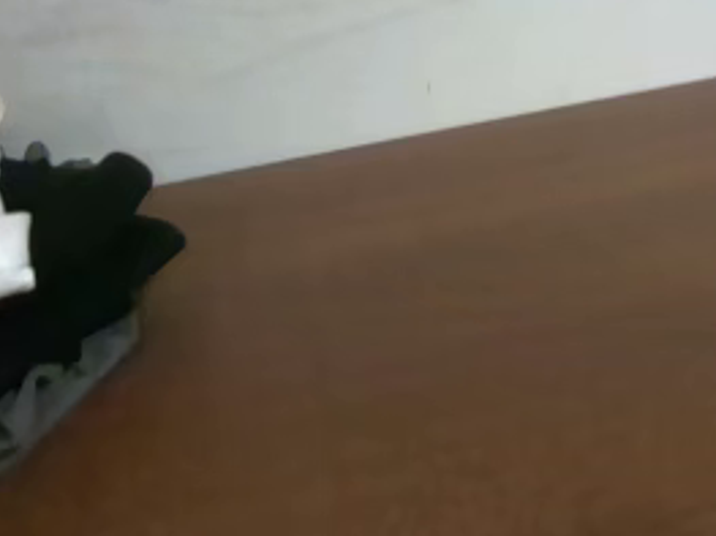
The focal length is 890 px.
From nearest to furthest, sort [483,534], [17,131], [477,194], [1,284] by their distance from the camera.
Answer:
[483,534]
[1,284]
[477,194]
[17,131]

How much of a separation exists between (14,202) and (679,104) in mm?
449

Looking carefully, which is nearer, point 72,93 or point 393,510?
point 393,510

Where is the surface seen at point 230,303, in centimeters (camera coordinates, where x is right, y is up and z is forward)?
(-7.0, -1.9, 48.6)

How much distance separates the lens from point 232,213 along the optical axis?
57.9 cm

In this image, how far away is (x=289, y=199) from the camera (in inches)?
23.08

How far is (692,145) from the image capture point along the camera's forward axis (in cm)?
56.7

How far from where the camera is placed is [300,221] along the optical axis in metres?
0.557

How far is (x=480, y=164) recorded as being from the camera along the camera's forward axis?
0.588 m

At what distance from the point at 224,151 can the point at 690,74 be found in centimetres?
35.2

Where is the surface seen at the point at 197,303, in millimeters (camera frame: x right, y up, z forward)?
(-88, -19, 491)

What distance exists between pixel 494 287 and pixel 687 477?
0.156 metres

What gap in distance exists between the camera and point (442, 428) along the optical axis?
37.4 cm

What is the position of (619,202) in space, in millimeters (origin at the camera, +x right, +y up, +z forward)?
(154, 39, 518)

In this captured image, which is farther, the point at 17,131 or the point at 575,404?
the point at 17,131

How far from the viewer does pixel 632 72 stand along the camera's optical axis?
651 mm

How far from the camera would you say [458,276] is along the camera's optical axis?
18.74 inches

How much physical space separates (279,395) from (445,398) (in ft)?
0.254

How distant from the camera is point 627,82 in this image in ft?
2.144

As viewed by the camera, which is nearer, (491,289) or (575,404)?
(575,404)

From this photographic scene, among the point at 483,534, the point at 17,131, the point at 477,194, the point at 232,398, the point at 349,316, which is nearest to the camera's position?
the point at 483,534

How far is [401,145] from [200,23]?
0.535 ft

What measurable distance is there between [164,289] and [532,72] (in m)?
0.312
